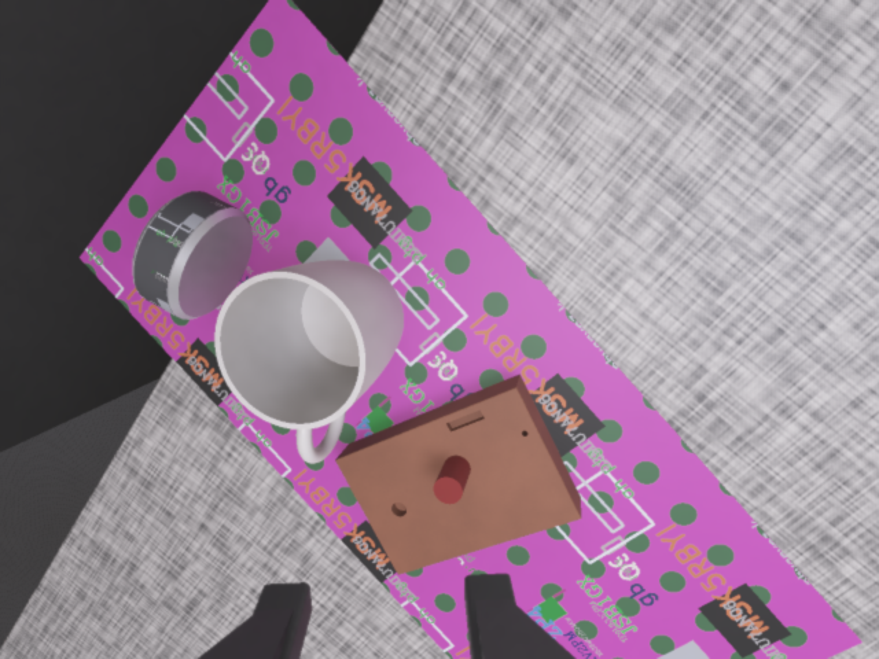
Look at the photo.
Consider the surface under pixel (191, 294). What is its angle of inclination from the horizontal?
90 degrees
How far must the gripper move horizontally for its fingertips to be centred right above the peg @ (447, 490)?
0.118 m
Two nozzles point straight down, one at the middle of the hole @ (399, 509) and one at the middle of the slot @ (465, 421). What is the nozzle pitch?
0.091 m
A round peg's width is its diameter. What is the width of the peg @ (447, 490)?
0.020 m
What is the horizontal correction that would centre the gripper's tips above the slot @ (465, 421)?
0.082 m
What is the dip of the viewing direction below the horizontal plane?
71 degrees
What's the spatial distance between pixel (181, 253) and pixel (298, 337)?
0.105 m
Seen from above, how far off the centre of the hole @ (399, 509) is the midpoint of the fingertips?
0.172 m
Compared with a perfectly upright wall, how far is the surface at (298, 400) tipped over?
1 degree
